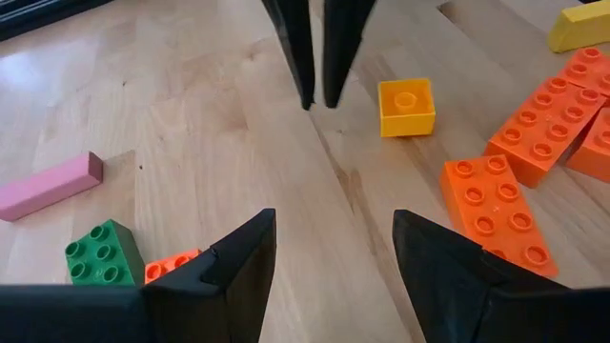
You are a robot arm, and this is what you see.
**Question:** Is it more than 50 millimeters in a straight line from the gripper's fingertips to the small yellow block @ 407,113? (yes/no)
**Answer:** Yes

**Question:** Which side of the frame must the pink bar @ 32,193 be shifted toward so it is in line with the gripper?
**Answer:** Right

